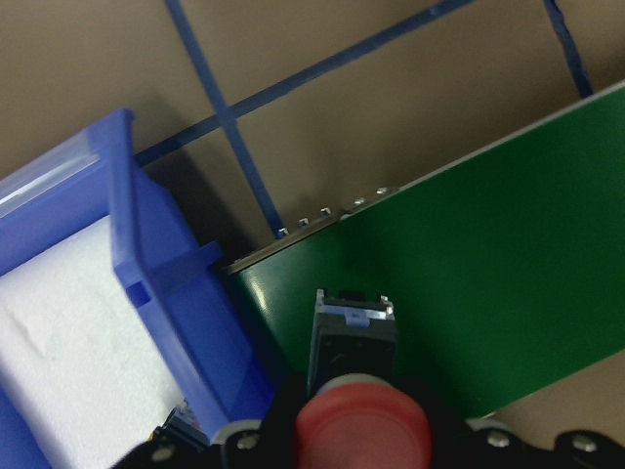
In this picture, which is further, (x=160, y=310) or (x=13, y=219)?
(x=13, y=219)

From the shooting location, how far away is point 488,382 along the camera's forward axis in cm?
27.4

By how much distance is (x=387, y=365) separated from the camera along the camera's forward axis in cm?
15.1

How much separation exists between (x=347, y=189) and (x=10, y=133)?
10.00 inches

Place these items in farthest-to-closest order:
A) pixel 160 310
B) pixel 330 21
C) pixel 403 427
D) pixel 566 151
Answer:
pixel 330 21
pixel 566 151
pixel 160 310
pixel 403 427

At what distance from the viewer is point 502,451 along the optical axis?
0.10 metres

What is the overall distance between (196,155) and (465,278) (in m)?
0.21

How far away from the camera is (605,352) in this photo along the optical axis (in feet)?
0.88

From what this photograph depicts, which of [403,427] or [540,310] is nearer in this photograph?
[403,427]

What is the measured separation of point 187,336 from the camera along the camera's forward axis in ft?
0.70

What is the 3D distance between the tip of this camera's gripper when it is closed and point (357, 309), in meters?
0.03

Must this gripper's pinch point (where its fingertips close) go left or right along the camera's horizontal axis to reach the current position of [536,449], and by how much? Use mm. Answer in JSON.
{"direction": "right", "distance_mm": 39}

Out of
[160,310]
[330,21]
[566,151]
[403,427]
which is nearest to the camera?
[403,427]

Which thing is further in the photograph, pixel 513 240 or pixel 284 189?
pixel 284 189

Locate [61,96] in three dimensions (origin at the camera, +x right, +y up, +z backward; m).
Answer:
(-0.187, 0.103, -0.332)

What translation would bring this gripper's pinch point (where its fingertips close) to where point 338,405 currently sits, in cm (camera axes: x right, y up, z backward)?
(-0.6, 1.4, 4.3)

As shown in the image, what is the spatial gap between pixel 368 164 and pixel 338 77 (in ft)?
0.22

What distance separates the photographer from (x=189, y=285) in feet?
0.82

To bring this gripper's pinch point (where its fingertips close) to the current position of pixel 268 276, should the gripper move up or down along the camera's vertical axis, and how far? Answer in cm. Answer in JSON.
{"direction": "up", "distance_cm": 3.4}

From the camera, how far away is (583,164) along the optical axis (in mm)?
260

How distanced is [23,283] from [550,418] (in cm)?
40.3

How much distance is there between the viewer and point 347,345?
0.15m

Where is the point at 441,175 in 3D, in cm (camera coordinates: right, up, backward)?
(7.3, 3.5, -26.2)

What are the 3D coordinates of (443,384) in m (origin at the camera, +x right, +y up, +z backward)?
(0.078, -0.090, -0.275)

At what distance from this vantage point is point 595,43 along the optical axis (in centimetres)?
32.3

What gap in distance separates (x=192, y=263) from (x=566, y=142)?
0.23 meters

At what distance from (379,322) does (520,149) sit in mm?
159
